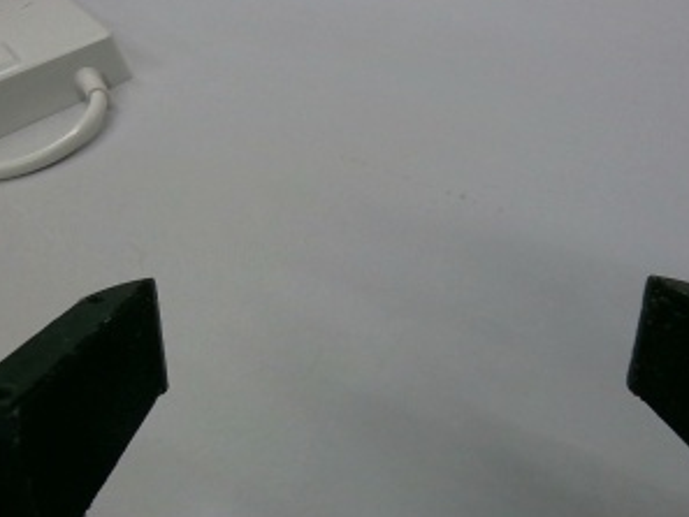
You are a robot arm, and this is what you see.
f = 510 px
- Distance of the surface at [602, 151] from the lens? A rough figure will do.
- 19 cm
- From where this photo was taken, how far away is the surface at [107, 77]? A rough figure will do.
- 25 cm
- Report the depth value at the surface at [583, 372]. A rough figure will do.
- 13 cm
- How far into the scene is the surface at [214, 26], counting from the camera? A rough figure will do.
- 29 cm
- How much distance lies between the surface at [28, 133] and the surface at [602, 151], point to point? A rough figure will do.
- 25 cm
